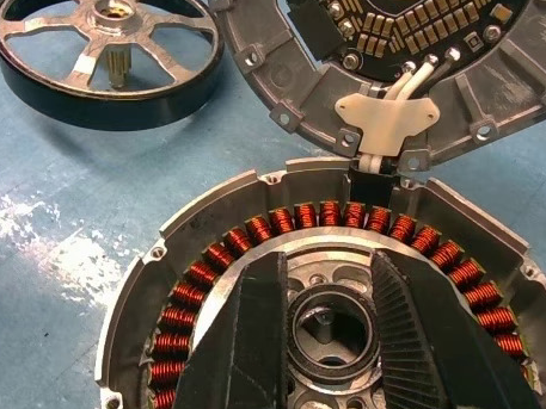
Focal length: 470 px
Between pixel (x=106, y=246) and pixel (x=268, y=367), the lens is nearest to pixel (x=268, y=367).
The z-distance from the camera to pixel (x=41, y=98) is 6.6 inches.
The estimated depth of pixel (x=188, y=190) from the camera is 6.7 inches.
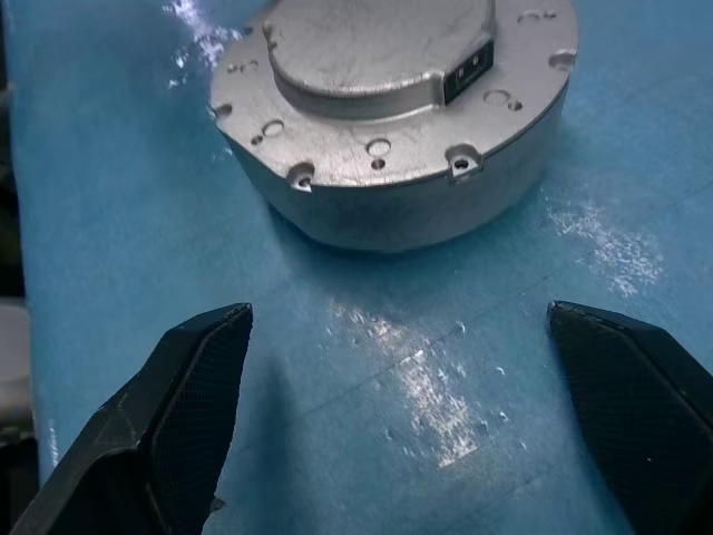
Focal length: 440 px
Between pixel (x=69, y=56) and pixel (x=266, y=37), the lens is nearest to pixel (x=266, y=37).
The z-distance from the camera to pixel (x=559, y=236) is 4.8 inches.
The estimated depth of pixel (x=329, y=351) from the camera is 4.6 inches.
